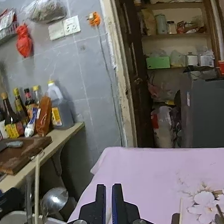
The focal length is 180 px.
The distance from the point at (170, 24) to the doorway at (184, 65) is 51.0 cm.
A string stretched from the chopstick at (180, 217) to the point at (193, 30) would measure 198.1 cm.
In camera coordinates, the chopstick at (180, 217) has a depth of 28.9 cm.
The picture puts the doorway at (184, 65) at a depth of 179.2 cm.
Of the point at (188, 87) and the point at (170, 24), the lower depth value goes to the point at (188, 87).
